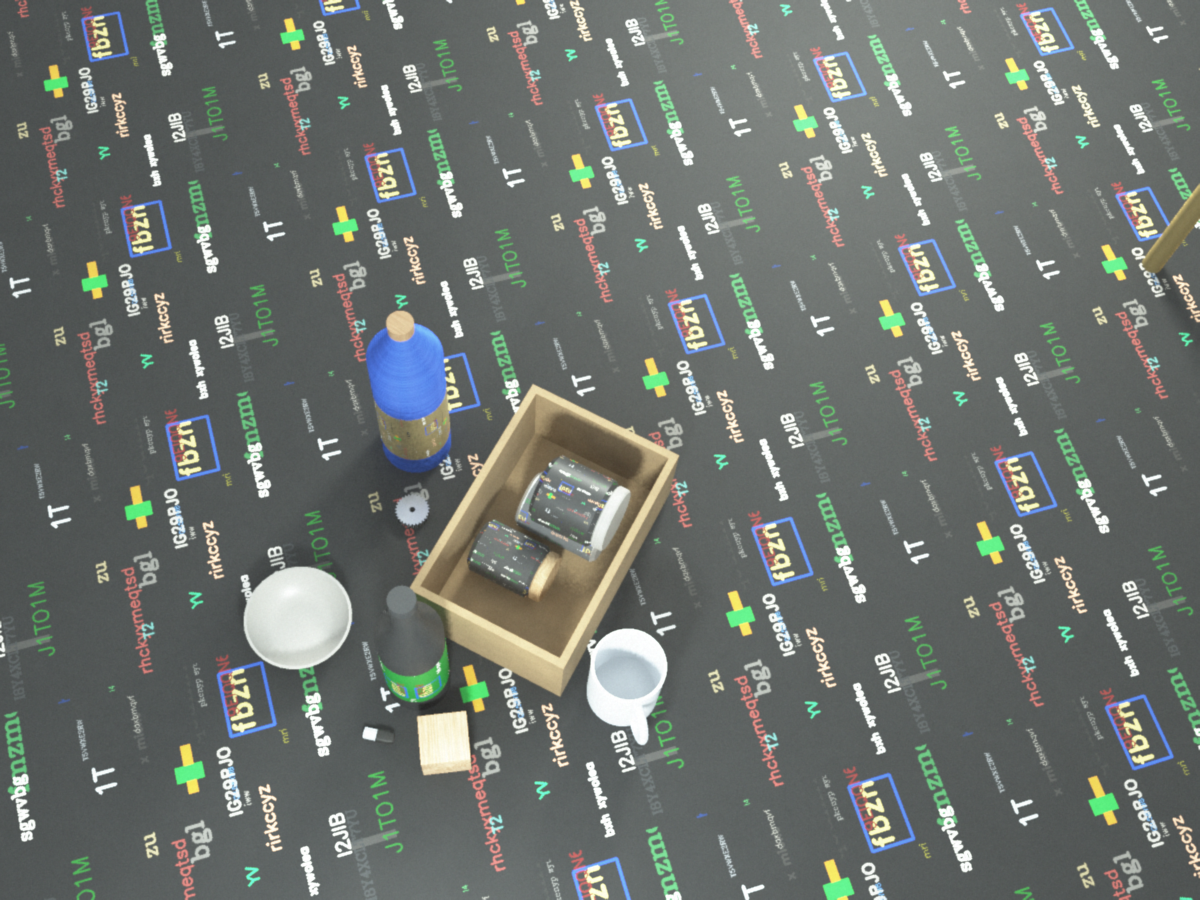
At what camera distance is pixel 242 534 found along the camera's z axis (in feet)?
5.926

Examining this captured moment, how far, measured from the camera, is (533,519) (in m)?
1.709

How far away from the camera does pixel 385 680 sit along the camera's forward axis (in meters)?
1.693

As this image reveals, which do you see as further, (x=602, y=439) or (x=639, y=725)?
(x=602, y=439)

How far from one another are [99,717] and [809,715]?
2.759 feet

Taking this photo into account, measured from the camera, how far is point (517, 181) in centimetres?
204.5

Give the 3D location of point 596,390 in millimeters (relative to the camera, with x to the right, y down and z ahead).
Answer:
(-5, -78, 1916)

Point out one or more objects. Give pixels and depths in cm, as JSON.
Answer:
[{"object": "mug", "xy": [626, 678], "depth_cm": 175.4}, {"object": "bottle", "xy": [412, 651], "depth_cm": 154.2}]

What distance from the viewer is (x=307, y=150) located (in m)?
2.047

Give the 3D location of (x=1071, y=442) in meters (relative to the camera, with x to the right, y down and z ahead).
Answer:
(0.624, -0.010, 1.923)

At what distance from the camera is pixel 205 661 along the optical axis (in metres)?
1.738

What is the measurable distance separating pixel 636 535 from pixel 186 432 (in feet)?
1.979

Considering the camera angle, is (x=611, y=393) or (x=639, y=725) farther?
(x=611, y=393)

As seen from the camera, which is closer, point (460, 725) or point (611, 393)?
point (460, 725)

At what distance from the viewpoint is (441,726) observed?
1.665 m

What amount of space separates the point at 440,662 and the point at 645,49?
3.352 feet

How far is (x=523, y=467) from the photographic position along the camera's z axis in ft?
6.107

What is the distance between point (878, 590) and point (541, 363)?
52.8cm
